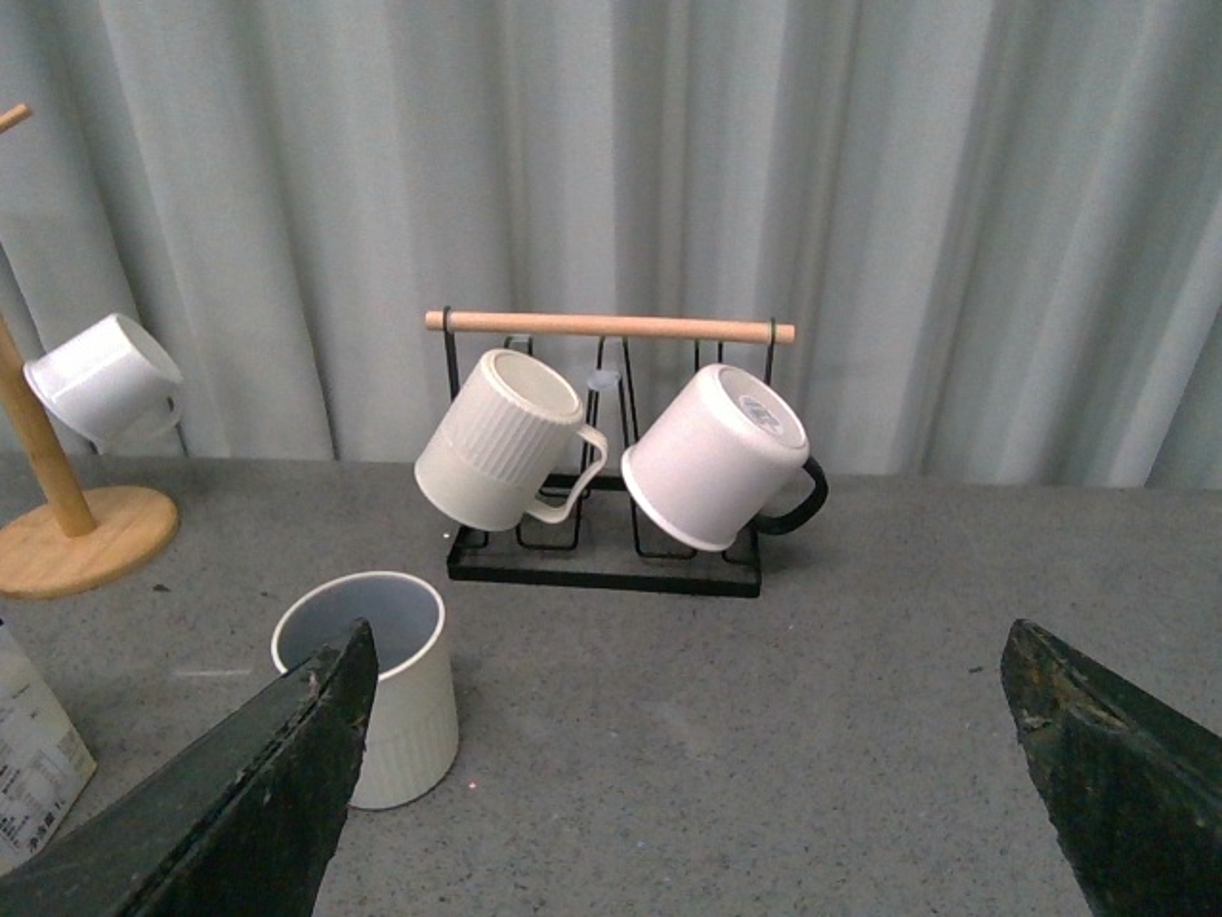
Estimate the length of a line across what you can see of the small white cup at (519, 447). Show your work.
True span ≈ 11.5 cm
Opposite edges: (470, 526), (562, 379)
Span in pixels = √((562 - 470)² + (526 - 379)²) = 173 px
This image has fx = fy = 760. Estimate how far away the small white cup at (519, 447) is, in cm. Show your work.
Distance from the camera = focal length · true span / span in pixels = 760 · 11.5 / 173 = 50.5 cm
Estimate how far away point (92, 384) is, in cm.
51.2
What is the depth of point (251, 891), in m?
0.07
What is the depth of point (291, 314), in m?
0.63
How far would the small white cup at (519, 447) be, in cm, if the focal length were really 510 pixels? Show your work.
Distance from the camera = focal length · true span / span in pixels = 510 · 11.5 / 173 = 33.9 cm
